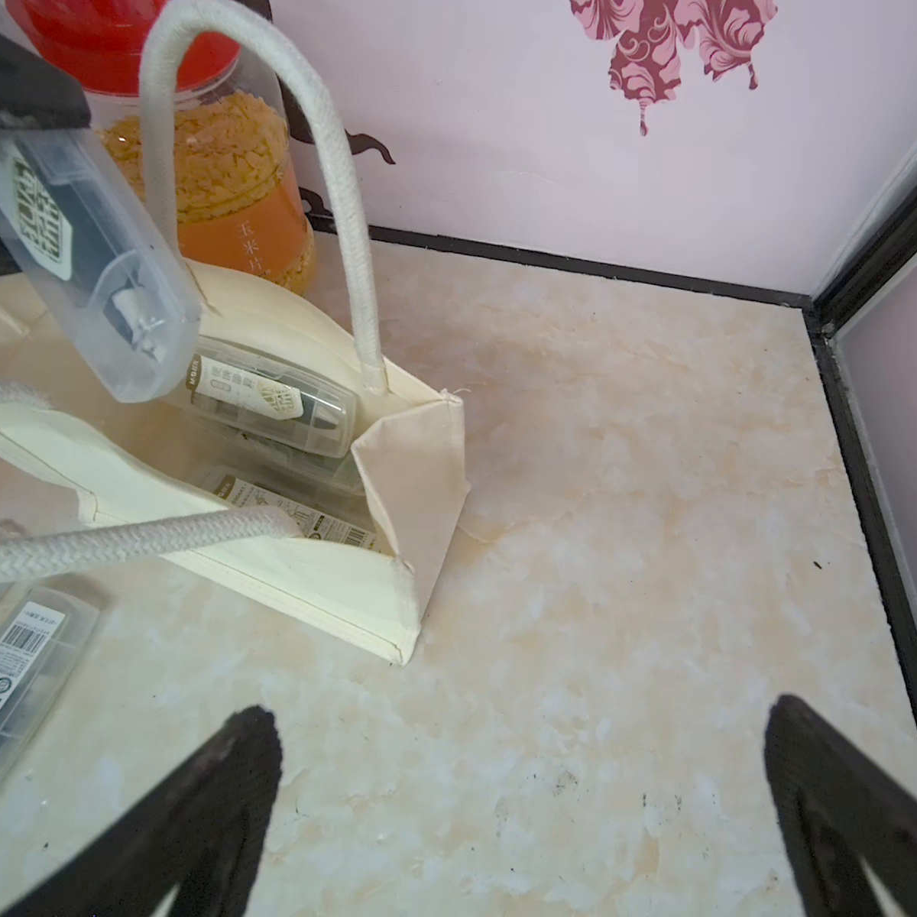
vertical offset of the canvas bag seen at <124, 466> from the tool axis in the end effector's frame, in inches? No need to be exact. It's 1 inch down in the gripper's frame.
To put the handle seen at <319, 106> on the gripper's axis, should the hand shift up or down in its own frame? Move up.
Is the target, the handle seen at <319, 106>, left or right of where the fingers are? Pretty sure it's left.
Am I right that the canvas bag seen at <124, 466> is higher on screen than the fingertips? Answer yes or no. Yes.
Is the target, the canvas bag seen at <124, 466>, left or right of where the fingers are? Pretty sure it's left.
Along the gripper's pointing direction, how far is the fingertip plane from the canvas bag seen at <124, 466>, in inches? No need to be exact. 5 inches from the fingertips.
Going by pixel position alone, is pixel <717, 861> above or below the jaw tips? In the image, pixel <717, 861> is below the jaw tips.
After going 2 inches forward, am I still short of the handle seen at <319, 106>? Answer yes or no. yes
